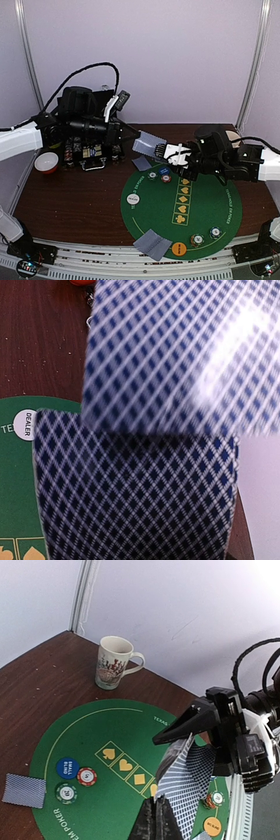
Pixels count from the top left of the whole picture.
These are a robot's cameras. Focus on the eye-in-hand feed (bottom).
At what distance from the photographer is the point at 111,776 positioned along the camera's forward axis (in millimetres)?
400

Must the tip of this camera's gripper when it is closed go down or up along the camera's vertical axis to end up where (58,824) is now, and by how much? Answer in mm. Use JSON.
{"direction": "down", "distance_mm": 172}

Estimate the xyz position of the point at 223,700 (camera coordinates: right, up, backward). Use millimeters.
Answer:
(90, 0, -200)

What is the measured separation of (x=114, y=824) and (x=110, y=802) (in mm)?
47

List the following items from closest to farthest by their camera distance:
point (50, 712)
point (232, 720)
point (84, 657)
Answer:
point (232, 720), point (50, 712), point (84, 657)

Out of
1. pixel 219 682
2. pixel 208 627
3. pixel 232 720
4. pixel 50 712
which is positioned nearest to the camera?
pixel 232 720

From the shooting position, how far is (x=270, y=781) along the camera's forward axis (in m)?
0.114

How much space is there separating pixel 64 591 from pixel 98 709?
0.461m

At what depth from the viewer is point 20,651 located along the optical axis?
0.564m

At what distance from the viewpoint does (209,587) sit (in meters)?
0.531

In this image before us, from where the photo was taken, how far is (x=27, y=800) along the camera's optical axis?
29.9cm

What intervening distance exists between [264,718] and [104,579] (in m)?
0.722

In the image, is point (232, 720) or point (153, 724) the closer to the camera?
point (232, 720)

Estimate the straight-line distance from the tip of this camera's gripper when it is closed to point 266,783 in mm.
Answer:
89

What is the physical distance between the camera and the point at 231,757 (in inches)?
7.62

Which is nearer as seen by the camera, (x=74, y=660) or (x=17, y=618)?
(x=17, y=618)

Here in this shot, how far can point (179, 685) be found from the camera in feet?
2.541

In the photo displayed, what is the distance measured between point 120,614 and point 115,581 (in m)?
0.130

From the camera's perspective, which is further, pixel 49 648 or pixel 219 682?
pixel 219 682

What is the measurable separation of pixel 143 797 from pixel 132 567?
70.1cm

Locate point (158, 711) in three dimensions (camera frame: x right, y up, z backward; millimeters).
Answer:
(55, -36, -583)

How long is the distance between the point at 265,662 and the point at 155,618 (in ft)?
1.390

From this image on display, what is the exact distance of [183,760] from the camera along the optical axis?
16.6 centimetres

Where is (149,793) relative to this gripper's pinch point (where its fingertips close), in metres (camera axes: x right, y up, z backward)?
(0.011, -0.149, -0.304)

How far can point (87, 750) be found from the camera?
16.71 inches

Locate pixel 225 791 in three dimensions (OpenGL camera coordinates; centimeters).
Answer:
(22.3, -24.3, -44.9)

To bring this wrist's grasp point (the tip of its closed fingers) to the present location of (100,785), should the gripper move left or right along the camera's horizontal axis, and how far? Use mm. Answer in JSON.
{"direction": "left", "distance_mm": 93}
